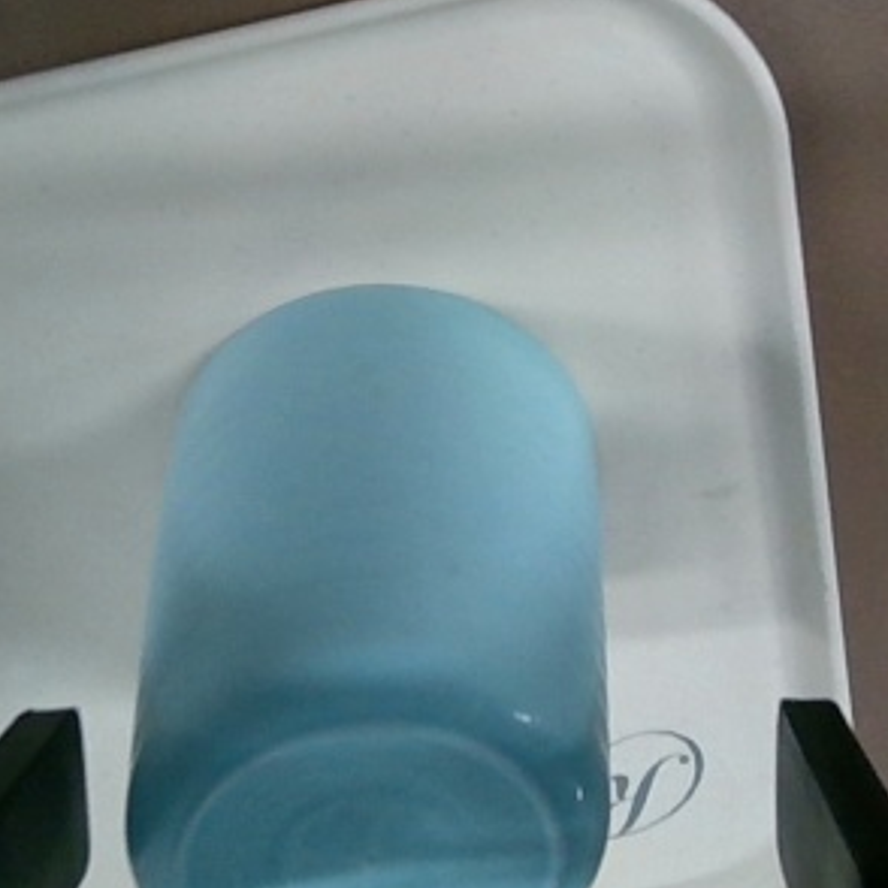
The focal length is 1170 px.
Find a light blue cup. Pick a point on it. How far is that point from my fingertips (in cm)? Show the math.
Where the fingertips would meet: at (437, 724), depth ≈ 16.4 cm
Light blue cup: at (370, 798), depth ≈ 12.7 cm
Forward = object depth − fingertip depth = 12.7 − 16.4 = -3.7 cm
Right of the fingertips ≈ -0.5 cm
Down from the fingertips ≈ -0.6 cm
Total distance = √(forward² + right² + down²) = √((-3.7)² + (-0.5)² + (-0.6)²) = 3.8 cm
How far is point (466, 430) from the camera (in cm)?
16.6
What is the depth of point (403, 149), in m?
0.187
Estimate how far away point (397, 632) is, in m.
0.131
